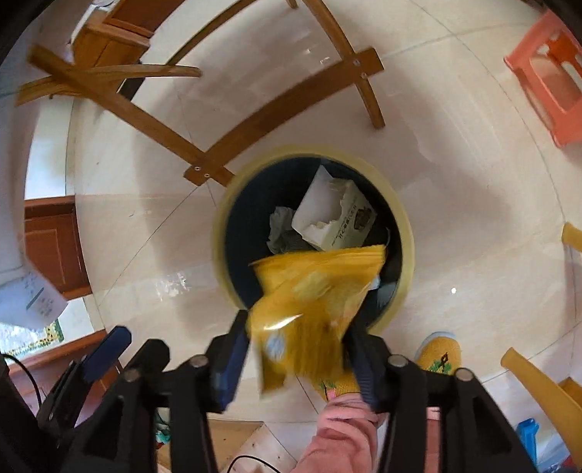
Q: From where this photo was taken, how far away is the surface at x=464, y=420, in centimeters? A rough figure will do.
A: Maybe 4 centimeters.
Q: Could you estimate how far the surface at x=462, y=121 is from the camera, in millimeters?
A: It's 341 millimeters away.
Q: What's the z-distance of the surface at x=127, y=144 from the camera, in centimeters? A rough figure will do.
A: Approximately 83 centimeters.
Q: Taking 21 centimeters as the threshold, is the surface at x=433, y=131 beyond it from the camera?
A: Yes.
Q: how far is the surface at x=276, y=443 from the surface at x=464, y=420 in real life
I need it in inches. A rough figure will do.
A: I'd say 36 inches.
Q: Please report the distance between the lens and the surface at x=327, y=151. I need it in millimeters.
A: Roughly 228 millimeters from the viewpoint.
